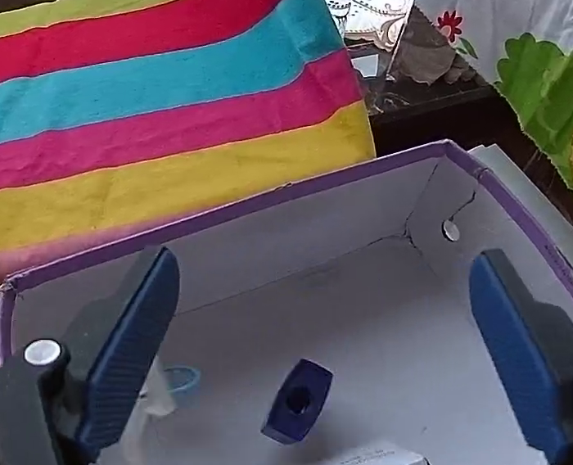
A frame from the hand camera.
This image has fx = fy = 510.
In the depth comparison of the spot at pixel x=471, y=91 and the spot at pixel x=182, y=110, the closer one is the spot at pixel x=182, y=110.
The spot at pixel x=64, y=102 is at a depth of 332mm.
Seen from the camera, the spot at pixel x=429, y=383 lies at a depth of 355mm.
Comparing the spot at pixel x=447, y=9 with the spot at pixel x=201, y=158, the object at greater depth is the spot at pixel x=447, y=9.
